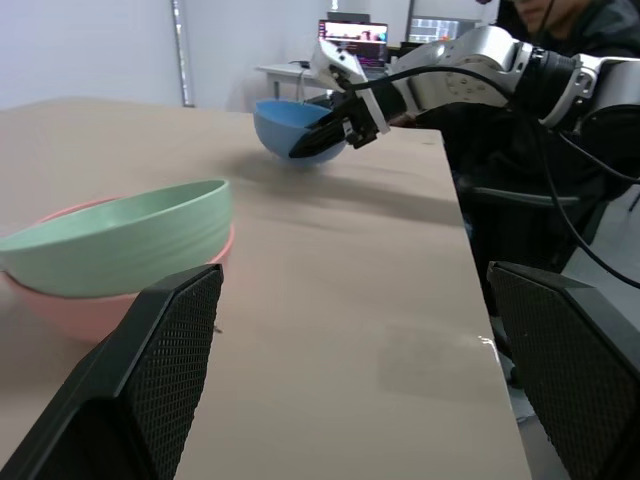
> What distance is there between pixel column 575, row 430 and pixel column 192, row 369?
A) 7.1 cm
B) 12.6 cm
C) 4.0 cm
A
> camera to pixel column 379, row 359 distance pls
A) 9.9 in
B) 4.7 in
A
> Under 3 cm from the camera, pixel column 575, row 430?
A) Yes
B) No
B
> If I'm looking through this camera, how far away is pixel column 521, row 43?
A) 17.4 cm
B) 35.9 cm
B
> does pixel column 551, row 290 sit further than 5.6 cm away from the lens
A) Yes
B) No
A
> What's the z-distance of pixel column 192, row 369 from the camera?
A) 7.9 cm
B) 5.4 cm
A
